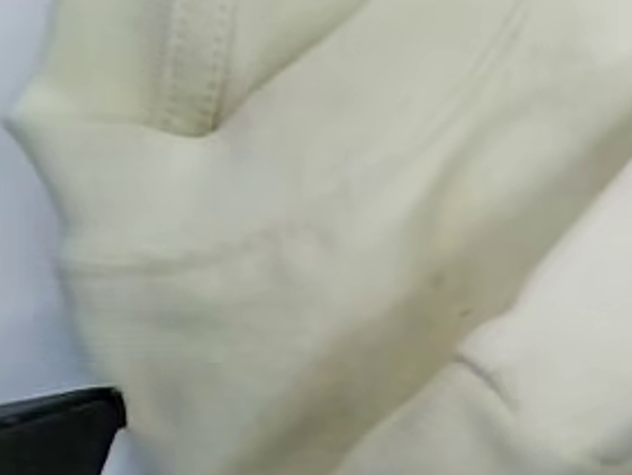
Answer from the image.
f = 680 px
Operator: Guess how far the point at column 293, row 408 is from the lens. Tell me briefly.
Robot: The z-distance from the camera to the point at column 293, row 408 is 10.3 centimeters.
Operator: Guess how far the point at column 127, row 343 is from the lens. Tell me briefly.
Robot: The z-distance from the camera to the point at column 127, row 343 is 10.4 centimeters.
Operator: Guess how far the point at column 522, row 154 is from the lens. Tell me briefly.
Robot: The z-distance from the camera to the point at column 522, row 154 is 10.8 centimeters.
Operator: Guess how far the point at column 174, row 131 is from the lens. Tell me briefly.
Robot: The z-distance from the camera to the point at column 174, row 131 is 11.5 centimeters.
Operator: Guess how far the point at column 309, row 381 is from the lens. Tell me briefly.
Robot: The z-distance from the camera to the point at column 309, row 381 is 10.3 centimeters.
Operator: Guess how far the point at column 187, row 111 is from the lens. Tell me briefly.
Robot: The z-distance from the camera to the point at column 187, row 111 is 11.6 centimeters.
